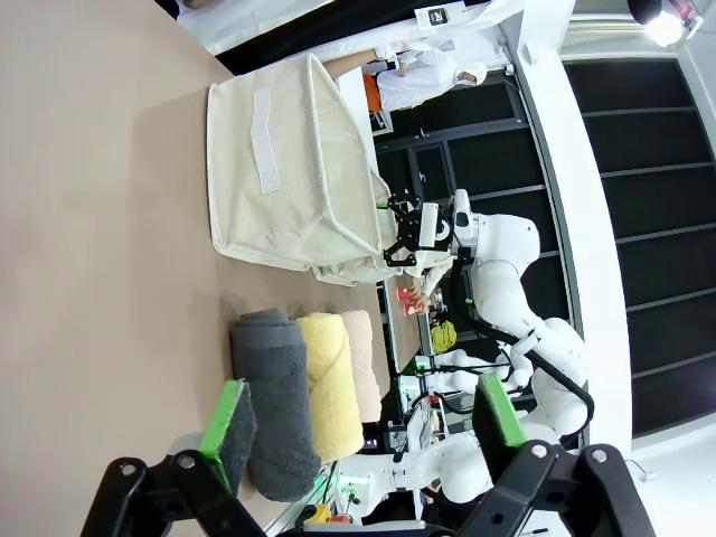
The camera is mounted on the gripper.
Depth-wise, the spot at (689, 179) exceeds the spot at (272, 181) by 3.11 meters.
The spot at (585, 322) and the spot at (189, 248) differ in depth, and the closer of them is the spot at (189, 248).
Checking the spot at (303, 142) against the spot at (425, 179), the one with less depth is the spot at (303, 142).
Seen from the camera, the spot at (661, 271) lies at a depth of 3.69 meters.
